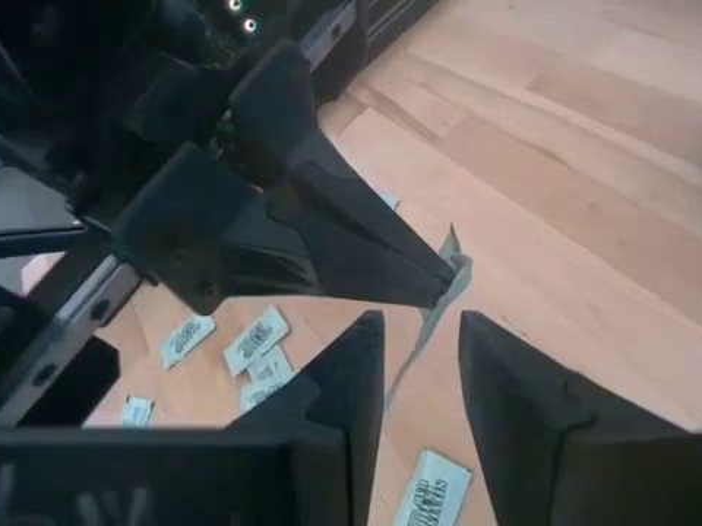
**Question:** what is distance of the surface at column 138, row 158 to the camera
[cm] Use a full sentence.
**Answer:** The distance between the lens and the surface at column 138, row 158 is 13 centimetres.

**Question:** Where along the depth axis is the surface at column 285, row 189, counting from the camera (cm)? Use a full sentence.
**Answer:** The estimated depth of the surface at column 285, row 189 from the camera is 14 centimetres.

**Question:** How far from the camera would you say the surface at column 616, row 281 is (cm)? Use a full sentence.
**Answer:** The surface at column 616, row 281 lies at roughly 31 centimetres from the camera.

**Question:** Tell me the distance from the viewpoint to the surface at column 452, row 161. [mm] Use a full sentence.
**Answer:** The z-distance from the camera to the surface at column 452, row 161 is 422 millimetres.

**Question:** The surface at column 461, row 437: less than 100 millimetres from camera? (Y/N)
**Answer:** N

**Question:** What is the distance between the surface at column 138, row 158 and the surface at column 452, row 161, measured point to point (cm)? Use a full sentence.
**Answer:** distance from the surface at column 138, row 158 to the surface at column 452, row 161 is roughly 33 centimetres

